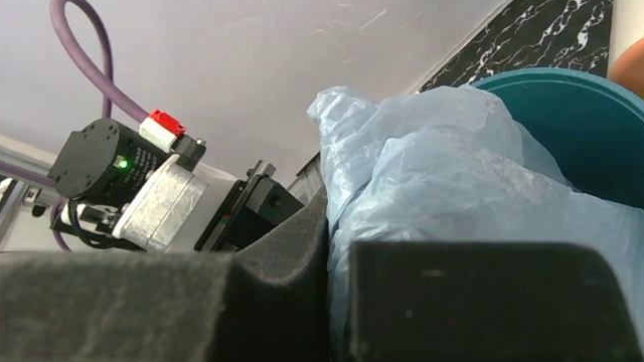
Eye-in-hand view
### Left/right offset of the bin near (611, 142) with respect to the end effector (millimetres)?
right 207 millimetres

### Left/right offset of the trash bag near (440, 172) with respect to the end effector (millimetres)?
right 23 millimetres

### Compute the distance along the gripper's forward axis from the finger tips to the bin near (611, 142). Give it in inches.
5.2 inches

